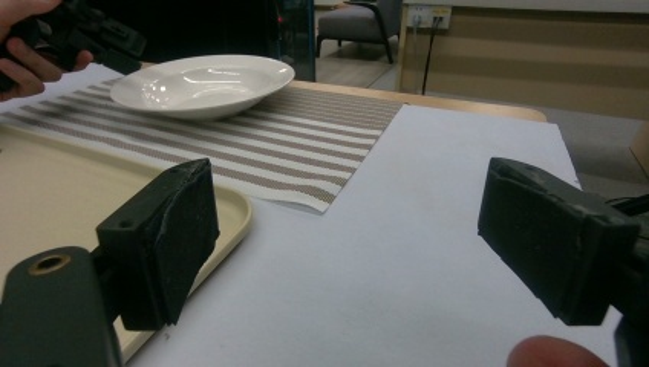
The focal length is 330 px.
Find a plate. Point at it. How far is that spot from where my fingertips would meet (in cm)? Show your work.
Where the fingertips would meet: at (350, 202), depth ≈ 11.2 cm
Plate: at (202, 83), depth ≈ 46.5 cm
Forward = object depth − fingertip depth = 46.5 − 11.2 = 35.3 cm
Right of the fingertips ≈ -17.9 cm
Down from the fingertips ≈ -14.7 cm
Total distance = √(forward² + right² + down²) = √(35.3² + (-17.9)² + (-14.7)²) = 42.2 cm
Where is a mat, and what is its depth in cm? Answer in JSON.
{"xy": [306, 144], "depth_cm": 33.2}
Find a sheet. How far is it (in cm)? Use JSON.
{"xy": [427, 230], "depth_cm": 22.6}
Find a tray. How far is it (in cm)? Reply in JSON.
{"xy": [61, 207], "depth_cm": 24.7}
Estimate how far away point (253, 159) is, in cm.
30.8
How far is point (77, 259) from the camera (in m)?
0.061
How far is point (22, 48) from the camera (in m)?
0.342
